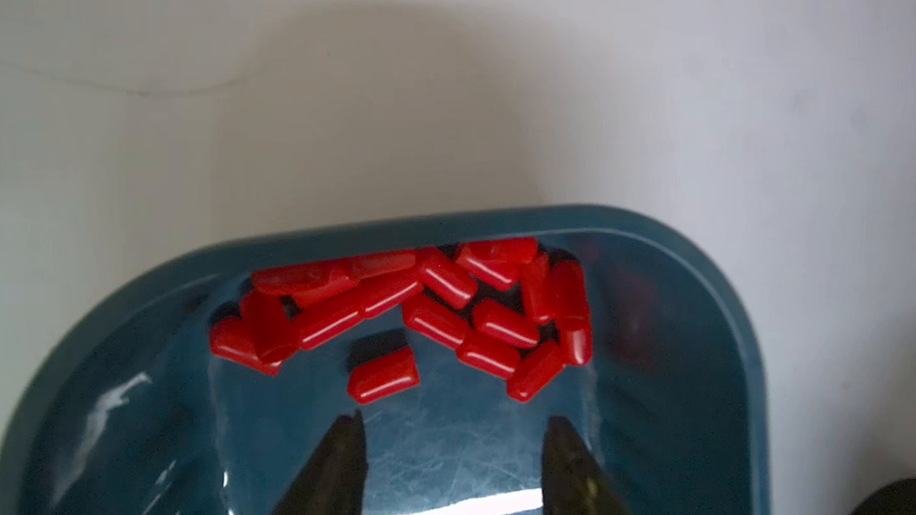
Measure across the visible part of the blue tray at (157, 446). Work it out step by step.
True size ≈ 16.1 cm
Edge pixels: (24, 393), (764, 393)
Size in the image = 764 - 24 = 740 px
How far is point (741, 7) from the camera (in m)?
0.175
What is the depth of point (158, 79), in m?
0.137
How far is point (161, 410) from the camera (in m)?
0.119
